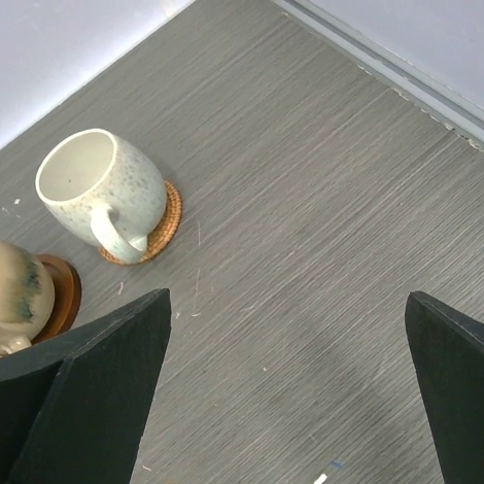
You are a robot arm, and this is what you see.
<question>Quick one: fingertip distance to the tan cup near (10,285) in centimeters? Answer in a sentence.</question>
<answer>Right now, the tan cup near (10,285) is 28.5 cm from the gripper tips.</answer>
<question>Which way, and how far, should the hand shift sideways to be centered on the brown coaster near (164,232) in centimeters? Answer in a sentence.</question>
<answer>The left/right displacement of the brown coaster near (164,232) relative to the tool tip is 12.0 cm to the left.</answer>
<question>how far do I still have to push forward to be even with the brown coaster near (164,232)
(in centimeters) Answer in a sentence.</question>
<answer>Only counting the approach direction, the brown coaster near (164,232) is forward of the fingertip plane by 17.9 cm.</answer>
